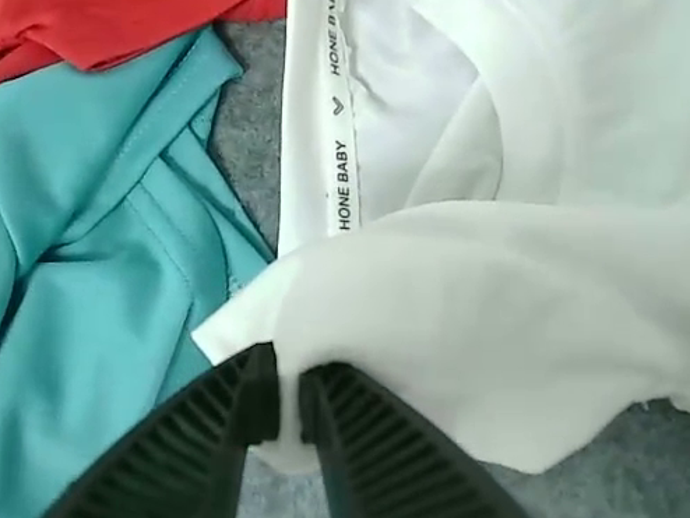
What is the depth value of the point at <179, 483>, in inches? Approximately 3.6 inches.
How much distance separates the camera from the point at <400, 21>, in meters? Depth: 0.199 meters.
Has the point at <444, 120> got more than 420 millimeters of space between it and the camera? No.
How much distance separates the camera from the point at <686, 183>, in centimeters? The depth is 18.3 centimeters.
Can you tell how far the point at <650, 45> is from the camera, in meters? 0.187 meters or so.
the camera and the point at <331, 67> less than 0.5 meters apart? Yes.
